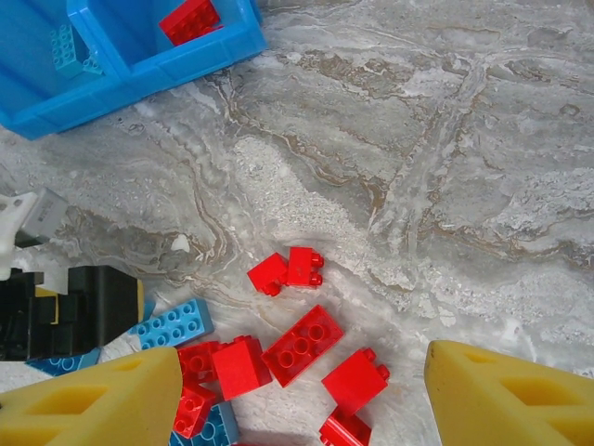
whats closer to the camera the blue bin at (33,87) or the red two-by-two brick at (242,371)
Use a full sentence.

Looking at the blue bin at (33,87) and the red two-by-two brick at (242,371), what sits nearer the lens is the red two-by-two brick.

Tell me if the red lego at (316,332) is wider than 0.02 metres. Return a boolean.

True

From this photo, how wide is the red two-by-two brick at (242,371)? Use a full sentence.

A grasp on the red two-by-two brick at (242,371) requires a jaw opening of about 0.037 metres.

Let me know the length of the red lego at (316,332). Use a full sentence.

Judging from the image, the red lego at (316,332) is about 0.063 metres long.

